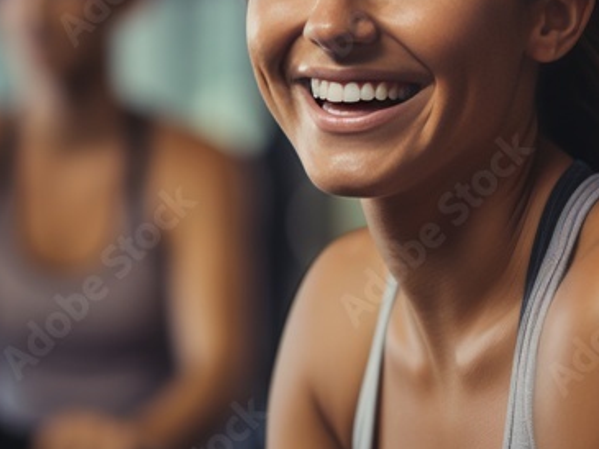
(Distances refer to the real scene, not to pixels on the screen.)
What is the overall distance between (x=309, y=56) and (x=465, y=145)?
4.6 inches

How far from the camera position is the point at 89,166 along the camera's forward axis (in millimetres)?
2428

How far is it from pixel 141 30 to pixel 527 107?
748cm

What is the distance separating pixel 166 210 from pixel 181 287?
0.13 meters

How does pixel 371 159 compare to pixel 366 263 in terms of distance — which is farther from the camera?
pixel 366 263

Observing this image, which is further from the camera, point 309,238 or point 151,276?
point 309,238

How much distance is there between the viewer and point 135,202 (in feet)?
7.75

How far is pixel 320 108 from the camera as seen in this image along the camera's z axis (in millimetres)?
1076

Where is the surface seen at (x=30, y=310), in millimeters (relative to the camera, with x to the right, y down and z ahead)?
(-386, 124, 2330)

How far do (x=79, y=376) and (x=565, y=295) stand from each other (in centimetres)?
137

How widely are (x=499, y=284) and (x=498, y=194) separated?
0.07 meters

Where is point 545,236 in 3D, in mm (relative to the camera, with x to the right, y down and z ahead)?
(168, 8, 1117)

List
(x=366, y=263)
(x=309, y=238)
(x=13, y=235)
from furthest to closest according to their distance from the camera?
(x=309, y=238) > (x=13, y=235) > (x=366, y=263)

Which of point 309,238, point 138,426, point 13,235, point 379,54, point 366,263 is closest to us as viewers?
point 379,54

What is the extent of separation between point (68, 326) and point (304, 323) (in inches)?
41.2

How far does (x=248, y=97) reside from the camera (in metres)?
7.91

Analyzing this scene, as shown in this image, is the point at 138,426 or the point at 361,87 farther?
the point at 138,426

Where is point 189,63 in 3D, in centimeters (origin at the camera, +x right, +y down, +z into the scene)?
(-56, -82, 821)

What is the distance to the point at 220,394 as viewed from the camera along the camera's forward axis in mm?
2124

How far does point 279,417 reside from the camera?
51.7 inches

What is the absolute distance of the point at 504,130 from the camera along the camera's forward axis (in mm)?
1115

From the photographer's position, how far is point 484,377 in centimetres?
113

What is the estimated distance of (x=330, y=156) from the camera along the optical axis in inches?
42.6
